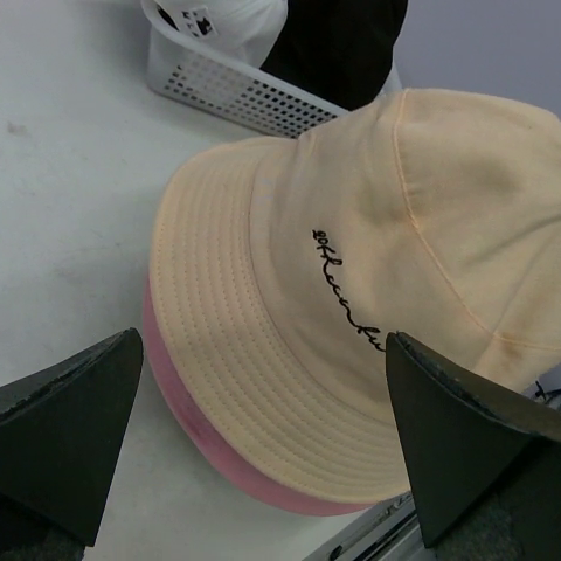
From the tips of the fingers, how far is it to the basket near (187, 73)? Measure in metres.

~0.411 metres

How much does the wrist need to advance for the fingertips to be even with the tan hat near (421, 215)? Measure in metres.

~0.067 metres

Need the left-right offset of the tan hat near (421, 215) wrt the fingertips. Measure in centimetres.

6.4 centimetres to the right

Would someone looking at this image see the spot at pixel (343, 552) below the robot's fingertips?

yes

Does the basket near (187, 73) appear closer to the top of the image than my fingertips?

yes

